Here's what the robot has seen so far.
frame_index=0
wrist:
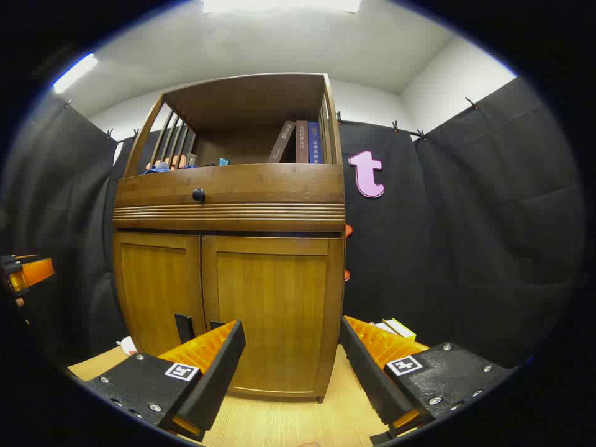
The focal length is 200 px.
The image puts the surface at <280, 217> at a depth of 35.1 centimeters.
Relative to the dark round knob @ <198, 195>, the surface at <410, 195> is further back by 58.9 centimeters.
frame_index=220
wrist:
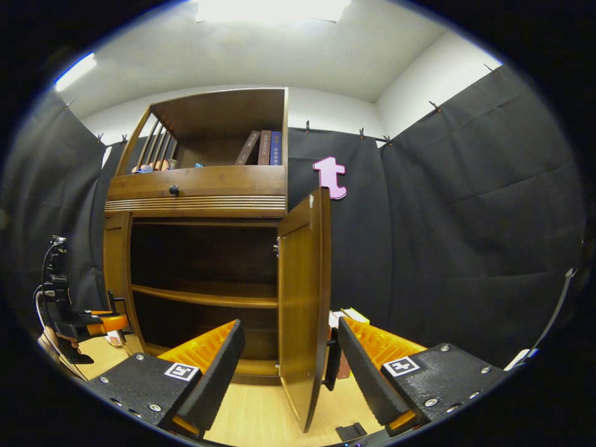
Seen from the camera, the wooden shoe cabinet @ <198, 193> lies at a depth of 43.2 centimeters.
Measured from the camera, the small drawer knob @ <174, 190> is 41.0 centimeters away.
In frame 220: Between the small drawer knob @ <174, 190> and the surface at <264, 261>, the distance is 51.8 centimeters.
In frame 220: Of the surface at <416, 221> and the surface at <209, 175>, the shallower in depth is the surface at <209, 175>.
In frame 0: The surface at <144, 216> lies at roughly 34.1 centimeters from the camera.
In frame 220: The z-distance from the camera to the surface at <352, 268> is 96.6 centimeters.
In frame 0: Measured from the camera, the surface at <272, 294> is 34.6 centimeters away.
